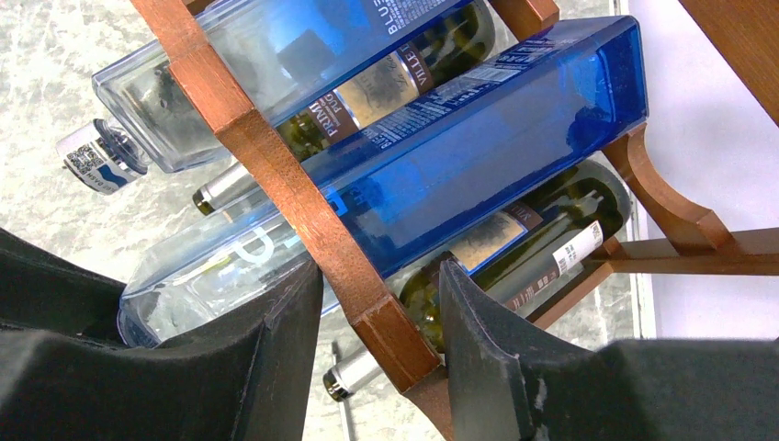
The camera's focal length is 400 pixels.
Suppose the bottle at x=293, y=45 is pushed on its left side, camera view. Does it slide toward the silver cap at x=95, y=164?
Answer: no
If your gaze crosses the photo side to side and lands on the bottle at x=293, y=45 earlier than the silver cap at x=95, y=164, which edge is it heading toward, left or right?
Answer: left
